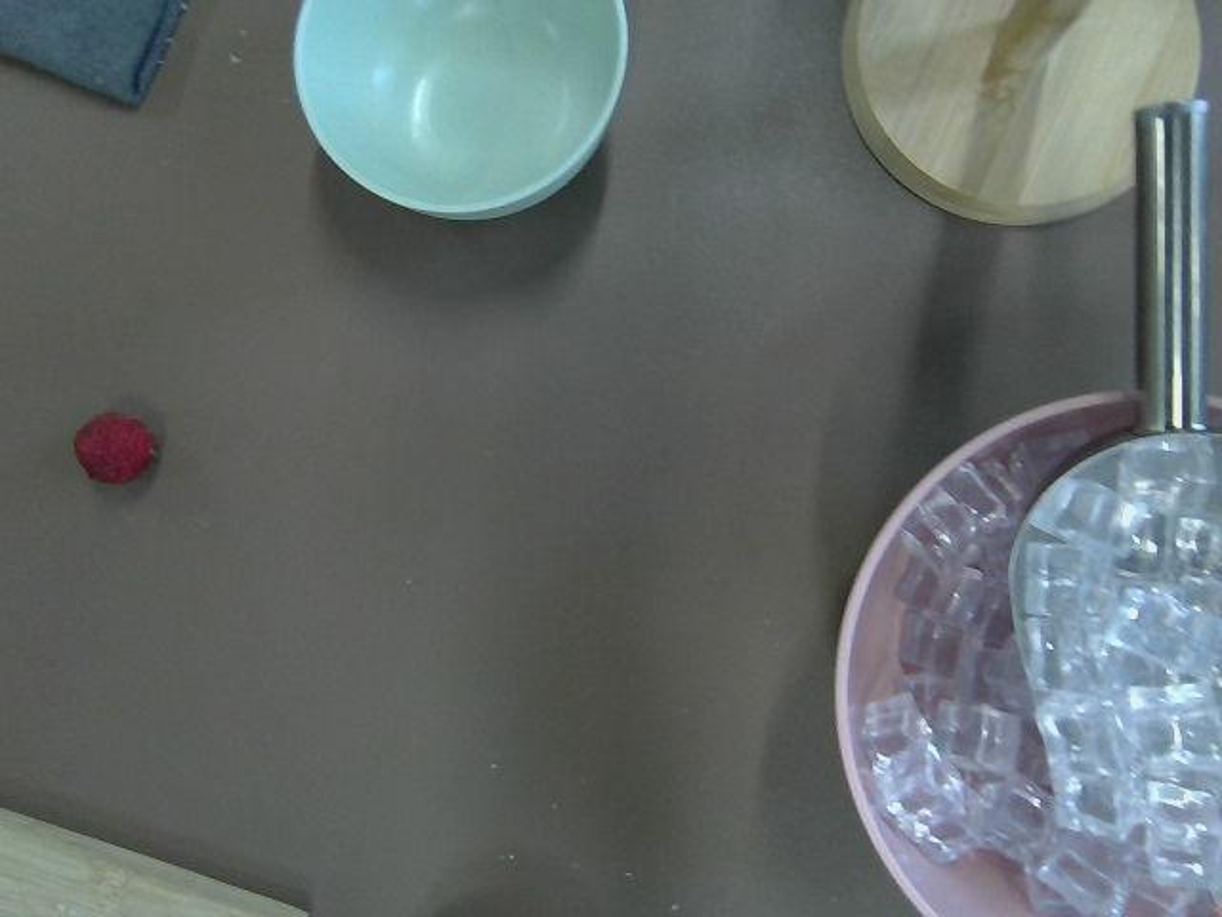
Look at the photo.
### To grasp the strawberry, what opening width is needed? Tell me briefly.
The estimated width of the strawberry is 3 centimeters.

### Compute the depth of the strawberry in camera coordinates. Tell me briefly.
From where the picture was taken, the strawberry is about 38 centimeters away.

